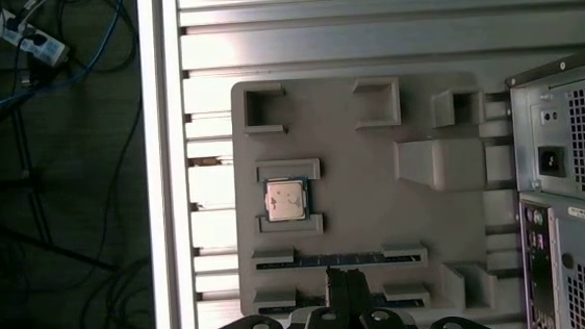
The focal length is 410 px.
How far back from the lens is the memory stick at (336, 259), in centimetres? Roughly 35.2 cm.
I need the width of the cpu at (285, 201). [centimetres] roughly 3.5 cm
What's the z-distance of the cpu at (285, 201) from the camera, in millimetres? Estimated at 349 mm.
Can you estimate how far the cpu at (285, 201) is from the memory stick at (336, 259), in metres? About 0.067 m apart.
